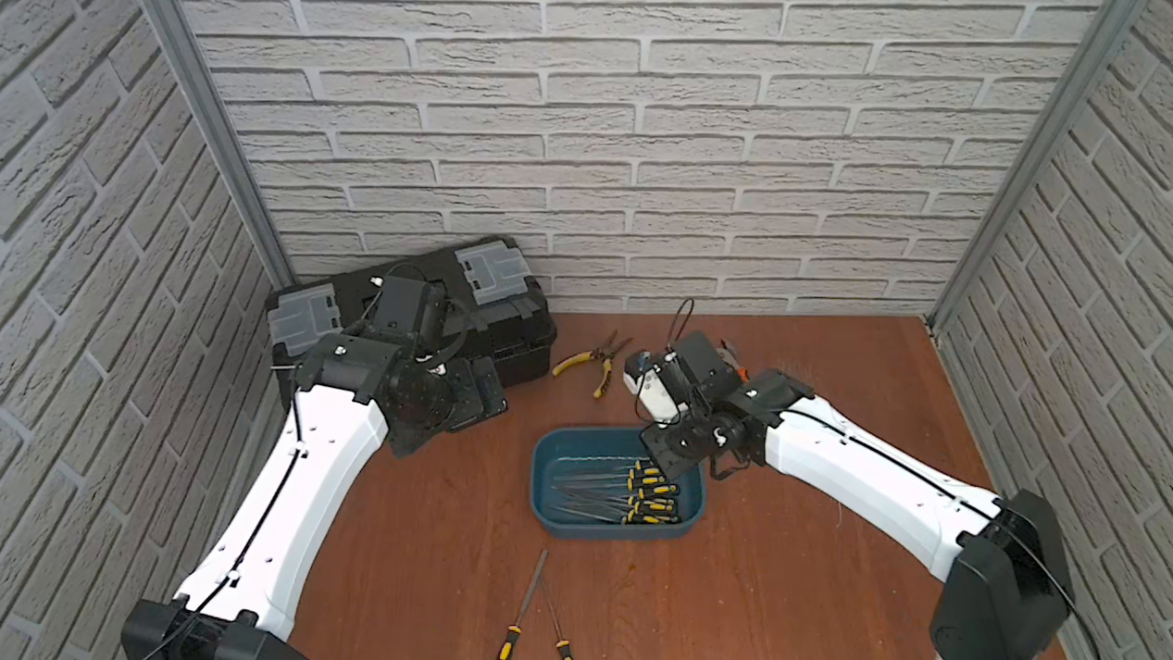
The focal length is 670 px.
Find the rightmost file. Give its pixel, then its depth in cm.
(642, 497), 98.1 cm
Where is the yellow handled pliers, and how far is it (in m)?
(606, 350), 1.169 m
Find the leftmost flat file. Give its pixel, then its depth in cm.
(504, 657), 83.8 cm
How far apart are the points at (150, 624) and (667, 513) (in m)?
0.651
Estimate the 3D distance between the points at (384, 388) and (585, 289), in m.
0.741
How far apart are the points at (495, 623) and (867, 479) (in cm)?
54.4
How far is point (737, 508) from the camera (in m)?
0.995
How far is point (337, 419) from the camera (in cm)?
50.3
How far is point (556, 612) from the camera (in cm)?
88.5
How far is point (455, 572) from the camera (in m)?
0.924
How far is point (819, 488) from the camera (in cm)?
58.2
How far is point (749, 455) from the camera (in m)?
0.620
